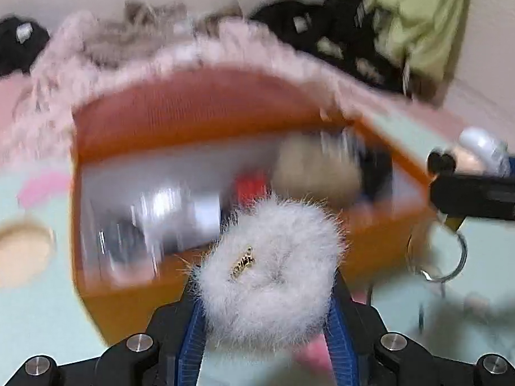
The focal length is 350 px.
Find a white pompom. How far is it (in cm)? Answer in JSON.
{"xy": [265, 303], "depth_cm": 9.6}
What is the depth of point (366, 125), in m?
0.286
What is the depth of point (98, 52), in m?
0.916
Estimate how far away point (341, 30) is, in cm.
121.1
